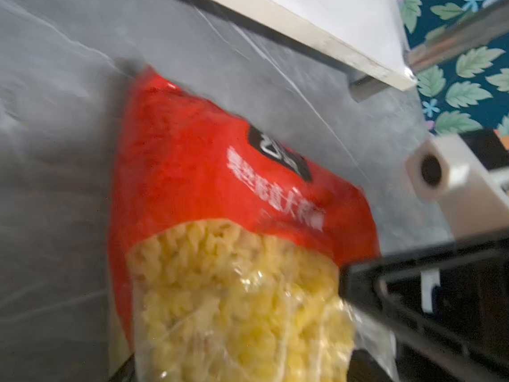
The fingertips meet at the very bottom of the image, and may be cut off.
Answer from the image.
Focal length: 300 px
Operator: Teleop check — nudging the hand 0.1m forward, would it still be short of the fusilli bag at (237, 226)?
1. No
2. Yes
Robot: 1
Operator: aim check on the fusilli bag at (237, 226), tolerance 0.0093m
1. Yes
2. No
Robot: 2
